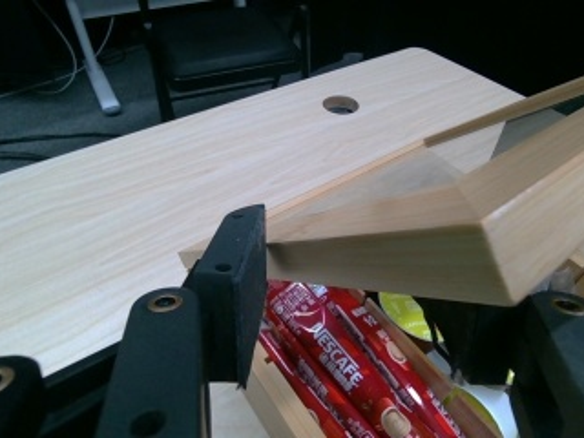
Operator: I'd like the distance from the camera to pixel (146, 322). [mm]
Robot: 66 mm
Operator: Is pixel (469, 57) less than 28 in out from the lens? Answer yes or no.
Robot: No
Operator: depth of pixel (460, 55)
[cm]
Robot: 122.9 cm
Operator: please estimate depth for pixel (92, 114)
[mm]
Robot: 1677 mm
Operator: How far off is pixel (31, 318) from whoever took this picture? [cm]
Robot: 30.9 cm
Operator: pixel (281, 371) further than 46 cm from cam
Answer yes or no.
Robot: No
